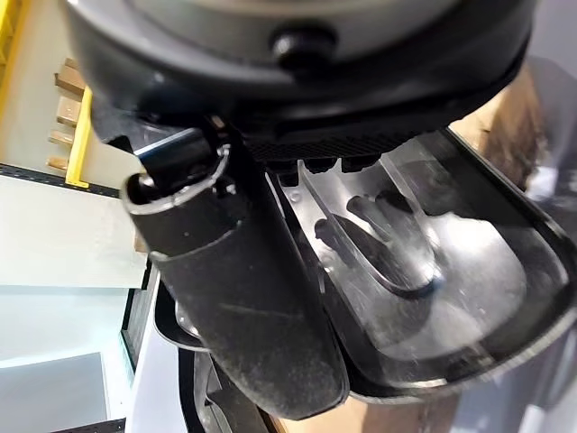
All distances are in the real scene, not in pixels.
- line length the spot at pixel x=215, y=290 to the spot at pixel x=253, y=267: 0.01 m
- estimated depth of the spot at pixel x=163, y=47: 0.04 m
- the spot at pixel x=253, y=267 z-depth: 0.06 m
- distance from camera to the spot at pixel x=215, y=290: 0.06 m
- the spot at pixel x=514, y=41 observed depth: 0.05 m
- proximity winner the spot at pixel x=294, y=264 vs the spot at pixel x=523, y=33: The spot at pixel x=523, y=33
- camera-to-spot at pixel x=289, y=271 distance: 0.07 m
